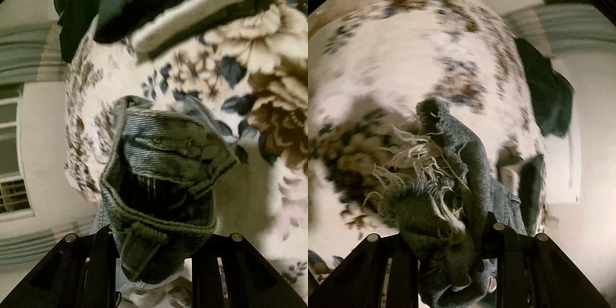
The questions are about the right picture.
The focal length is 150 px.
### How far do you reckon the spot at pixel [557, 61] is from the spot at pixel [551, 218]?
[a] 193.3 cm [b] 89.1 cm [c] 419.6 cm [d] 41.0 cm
a

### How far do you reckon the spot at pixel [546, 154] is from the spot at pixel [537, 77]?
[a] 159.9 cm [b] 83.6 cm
b

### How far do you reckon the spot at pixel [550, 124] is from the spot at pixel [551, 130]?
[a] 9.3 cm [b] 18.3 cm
a

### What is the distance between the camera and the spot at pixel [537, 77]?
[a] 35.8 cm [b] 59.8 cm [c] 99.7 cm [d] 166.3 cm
c

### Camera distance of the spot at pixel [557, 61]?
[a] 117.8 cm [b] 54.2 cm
a

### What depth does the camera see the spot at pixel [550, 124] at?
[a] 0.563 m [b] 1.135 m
b

